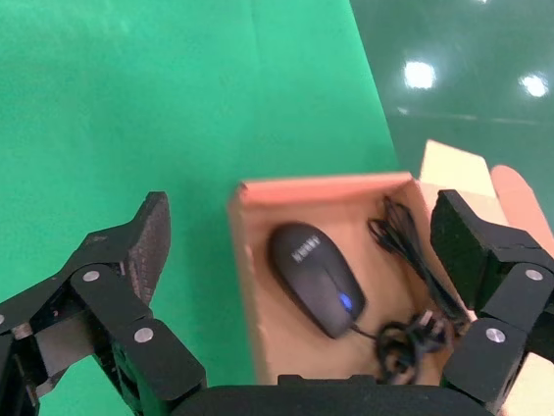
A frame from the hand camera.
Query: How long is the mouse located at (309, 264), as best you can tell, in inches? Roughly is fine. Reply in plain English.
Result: I'd guess 4 inches.
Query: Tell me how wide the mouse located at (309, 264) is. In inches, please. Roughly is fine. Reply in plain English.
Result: About 2 inches, judging by the image.
